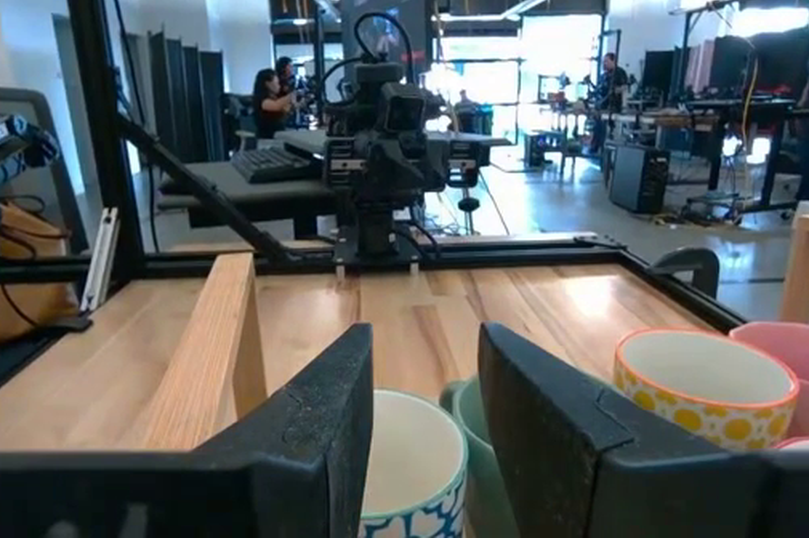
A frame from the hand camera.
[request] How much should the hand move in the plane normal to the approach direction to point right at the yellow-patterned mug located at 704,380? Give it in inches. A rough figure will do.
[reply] right by 7 in and down by 5 in
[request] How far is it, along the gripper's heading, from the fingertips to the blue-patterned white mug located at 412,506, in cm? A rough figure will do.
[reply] about 4 cm
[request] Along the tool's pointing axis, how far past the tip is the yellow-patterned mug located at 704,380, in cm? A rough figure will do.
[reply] about 16 cm
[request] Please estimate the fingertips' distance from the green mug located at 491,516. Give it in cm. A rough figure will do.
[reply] about 21 cm
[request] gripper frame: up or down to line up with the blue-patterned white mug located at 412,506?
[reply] down
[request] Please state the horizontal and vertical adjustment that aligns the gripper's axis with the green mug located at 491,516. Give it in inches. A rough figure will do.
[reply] right by 2 in and down by 7 in
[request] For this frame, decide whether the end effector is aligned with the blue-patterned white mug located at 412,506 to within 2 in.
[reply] no
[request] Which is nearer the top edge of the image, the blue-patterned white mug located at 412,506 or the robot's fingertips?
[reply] the robot's fingertips
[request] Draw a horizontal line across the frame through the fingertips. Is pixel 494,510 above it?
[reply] no
